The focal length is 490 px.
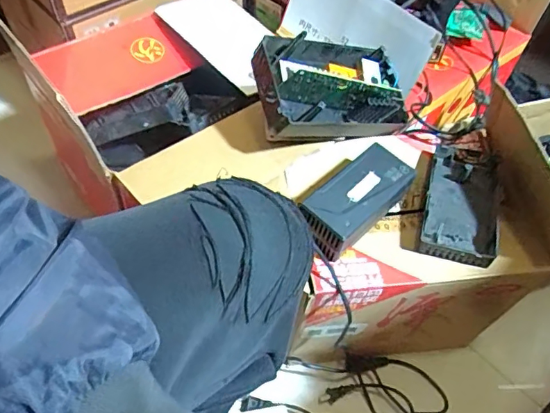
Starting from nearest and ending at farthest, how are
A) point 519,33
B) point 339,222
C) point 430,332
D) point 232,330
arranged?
point 232,330, point 339,222, point 430,332, point 519,33

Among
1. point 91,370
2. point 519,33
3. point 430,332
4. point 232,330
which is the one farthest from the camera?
point 519,33

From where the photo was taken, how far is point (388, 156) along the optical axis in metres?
0.626

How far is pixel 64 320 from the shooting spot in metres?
0.250

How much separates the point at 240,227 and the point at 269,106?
1.058 feet

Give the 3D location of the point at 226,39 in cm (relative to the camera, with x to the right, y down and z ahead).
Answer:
(-8.2, -28.2, 83.1)

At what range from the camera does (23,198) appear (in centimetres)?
28.0

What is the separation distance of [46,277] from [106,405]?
0.077m

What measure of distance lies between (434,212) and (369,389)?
0.314 meters

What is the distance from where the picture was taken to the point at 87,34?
0.804 m

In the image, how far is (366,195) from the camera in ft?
1.950

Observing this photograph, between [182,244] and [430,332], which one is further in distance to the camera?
[430,332]

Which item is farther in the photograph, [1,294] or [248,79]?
[248,79]

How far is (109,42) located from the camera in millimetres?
818

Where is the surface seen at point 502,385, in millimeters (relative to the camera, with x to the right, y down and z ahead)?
(370, 291, 797)

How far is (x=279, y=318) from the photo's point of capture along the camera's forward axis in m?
0.354

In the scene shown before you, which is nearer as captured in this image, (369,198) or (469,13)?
(369,198)

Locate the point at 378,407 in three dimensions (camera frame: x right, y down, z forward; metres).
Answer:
(0.162, 0.315, 0.769)

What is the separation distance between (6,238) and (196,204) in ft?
0.400

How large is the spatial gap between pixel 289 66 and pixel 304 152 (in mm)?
121

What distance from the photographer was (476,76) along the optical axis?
2.694ft

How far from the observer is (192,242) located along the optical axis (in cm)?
33.0

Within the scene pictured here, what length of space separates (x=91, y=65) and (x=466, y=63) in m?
0.640
